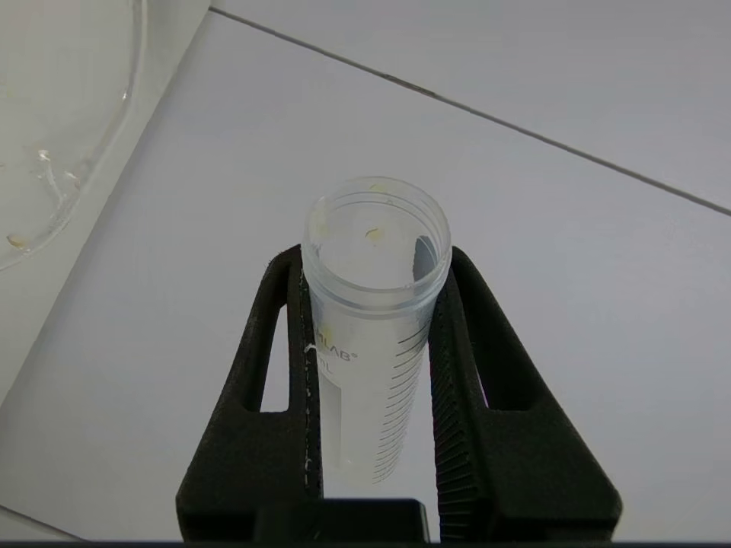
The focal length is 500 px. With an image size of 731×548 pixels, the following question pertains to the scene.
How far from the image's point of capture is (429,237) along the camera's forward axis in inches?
5.90

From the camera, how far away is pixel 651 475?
0.369 meters

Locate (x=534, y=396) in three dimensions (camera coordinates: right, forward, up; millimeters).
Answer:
(37, 112, -27)

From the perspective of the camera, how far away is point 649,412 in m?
0.378

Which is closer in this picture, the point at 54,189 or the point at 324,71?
the point at 54,189

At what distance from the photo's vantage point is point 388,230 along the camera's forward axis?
0.508 feet

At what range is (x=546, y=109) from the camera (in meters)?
0.417

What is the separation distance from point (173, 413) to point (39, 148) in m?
0.188

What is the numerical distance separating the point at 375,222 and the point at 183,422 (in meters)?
0.250

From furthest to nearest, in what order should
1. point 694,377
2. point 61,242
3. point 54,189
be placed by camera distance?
point 694,377
point 61,242
point 54,189

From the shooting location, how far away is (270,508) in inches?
3.37

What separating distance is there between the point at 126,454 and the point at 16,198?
18.1 cm

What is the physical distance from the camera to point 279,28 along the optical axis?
0.400m

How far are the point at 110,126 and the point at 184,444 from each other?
21.9 centimetres

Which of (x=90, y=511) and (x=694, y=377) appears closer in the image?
(x=90, y=511)

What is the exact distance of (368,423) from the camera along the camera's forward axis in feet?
0.614

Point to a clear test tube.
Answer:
(375, 320)

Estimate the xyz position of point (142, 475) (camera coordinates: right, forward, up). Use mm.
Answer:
(-152, 322, -137)
